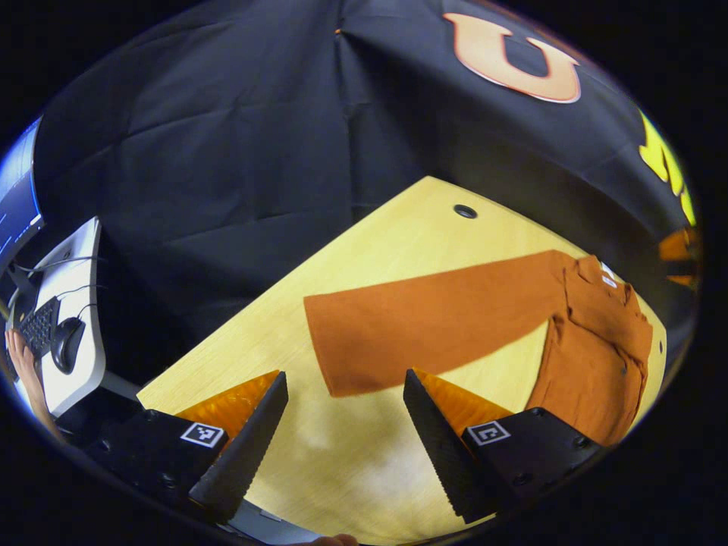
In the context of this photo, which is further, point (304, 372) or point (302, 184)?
point (302, 184)

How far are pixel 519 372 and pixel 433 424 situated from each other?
0.193m

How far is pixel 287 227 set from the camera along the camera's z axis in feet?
2.137

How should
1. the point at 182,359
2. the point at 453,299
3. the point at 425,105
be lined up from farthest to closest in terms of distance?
the point at 425,105, the point at 453,299, the point at 182,359

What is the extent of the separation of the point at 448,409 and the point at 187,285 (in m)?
0.876

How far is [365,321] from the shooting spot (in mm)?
242

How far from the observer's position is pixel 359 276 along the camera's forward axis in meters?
0.289

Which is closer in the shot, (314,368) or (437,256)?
(314,368)

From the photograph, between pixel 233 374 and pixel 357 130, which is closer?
pixel 233 374

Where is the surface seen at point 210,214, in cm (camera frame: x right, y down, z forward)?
(-40.2, -18.1, 53.2)

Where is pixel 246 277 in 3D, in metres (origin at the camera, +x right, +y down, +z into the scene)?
(-0.391, 0.014, 0.745)

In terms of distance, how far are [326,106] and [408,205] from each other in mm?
332

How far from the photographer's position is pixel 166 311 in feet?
2.384

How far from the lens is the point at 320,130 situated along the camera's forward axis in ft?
1.539

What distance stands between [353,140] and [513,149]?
0.376m

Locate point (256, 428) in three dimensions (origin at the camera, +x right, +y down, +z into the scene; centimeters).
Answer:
(-4.6, 7.8, 7.8)

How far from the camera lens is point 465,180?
0.517 metres

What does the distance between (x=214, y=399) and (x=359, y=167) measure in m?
0.622

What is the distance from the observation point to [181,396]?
14.8 centimetres

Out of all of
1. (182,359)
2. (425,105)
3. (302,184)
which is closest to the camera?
(182,359)

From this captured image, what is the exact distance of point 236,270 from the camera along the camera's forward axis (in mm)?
707

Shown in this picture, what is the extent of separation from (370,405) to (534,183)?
0.557 m

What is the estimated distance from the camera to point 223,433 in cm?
5.9
